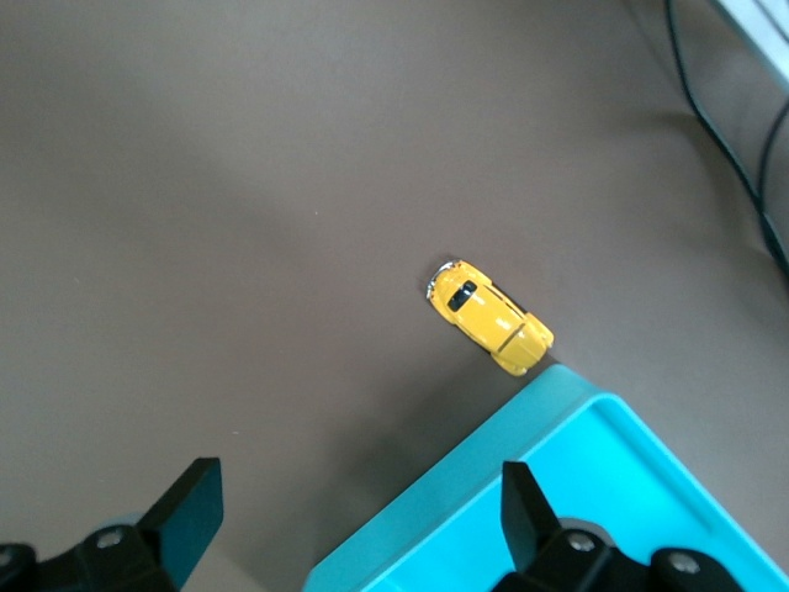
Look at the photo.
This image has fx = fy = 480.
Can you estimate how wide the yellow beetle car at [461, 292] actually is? Best guess: 42 millimetres.
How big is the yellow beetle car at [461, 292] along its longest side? I'd put the yellow beetle car at [461, 292] at 108 millimetres.
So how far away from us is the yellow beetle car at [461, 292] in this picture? About 367 millimetres from the camera.
